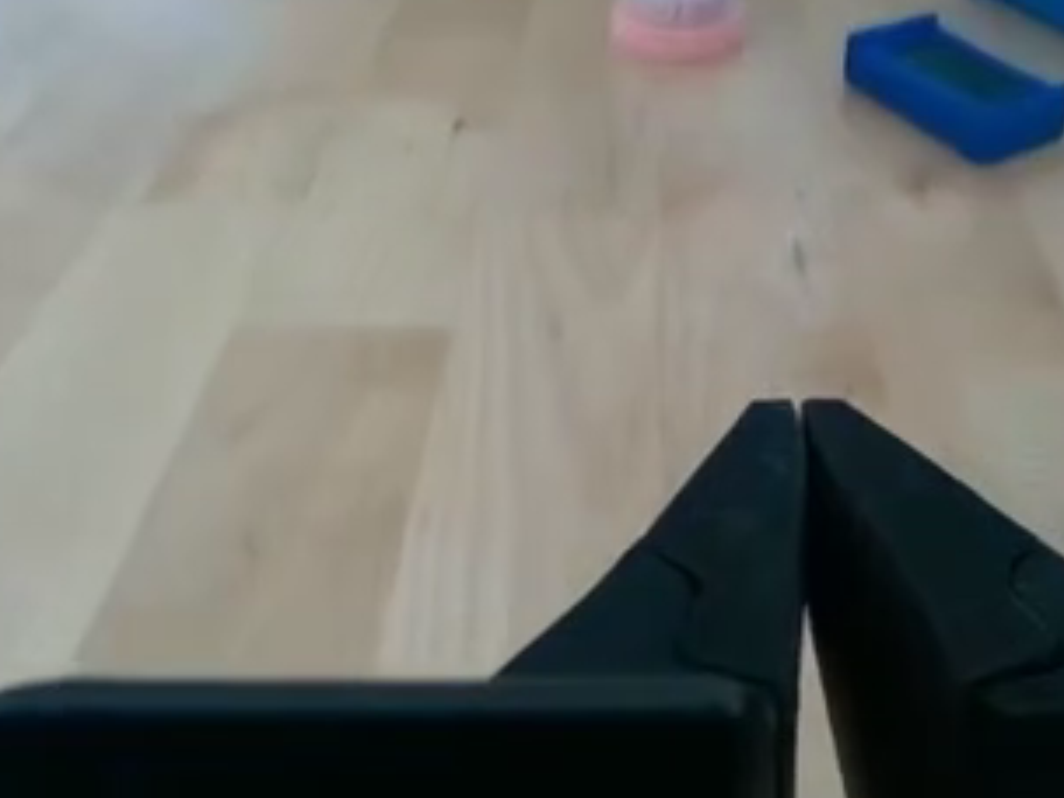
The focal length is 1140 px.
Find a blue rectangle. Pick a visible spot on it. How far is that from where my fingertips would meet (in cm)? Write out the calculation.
Where the fingertips would meet: at (790, 437), depth ≈ 11.0 cm
Blue rectangle: at (974, 103), depth ≈ 31.1 cm
Ahead = object depth - fingertip depth = 31.1 - 11.0 = 20.1 cm
Right of the fingertips ≈ 6.9 cm
Down from the fingertips ≈ -5.6 cm
Total distance = √(ahead² + right² + down²) = √(20.1² + 6.9² + (-5.6)²) = 22.0 cm
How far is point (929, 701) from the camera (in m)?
0.07
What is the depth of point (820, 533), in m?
0.09
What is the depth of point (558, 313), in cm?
25.4
